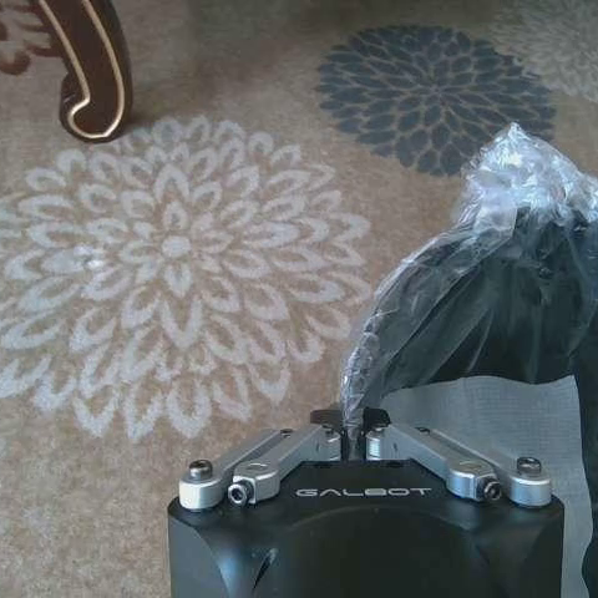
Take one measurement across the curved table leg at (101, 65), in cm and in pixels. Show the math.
True span ≈ 7.0 cm
Endpoints: (67, 72), (128, 60)
Span in the image = √((128 − 67)² + (72 − 60)²) = 62 px
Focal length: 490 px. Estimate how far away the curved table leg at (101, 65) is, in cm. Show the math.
Depth = focal length × true span ÷ span in the image = 490 × 7.0 ÷ 62 = 55.3 cm
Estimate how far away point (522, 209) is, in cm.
20.9
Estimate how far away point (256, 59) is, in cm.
76.2
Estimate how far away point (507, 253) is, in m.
0.212
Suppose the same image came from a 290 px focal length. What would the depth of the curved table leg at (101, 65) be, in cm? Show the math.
Depth = focal length × true span ÷ span in the image = 290 × 7.0 ÷ 62 = 32.7 cm
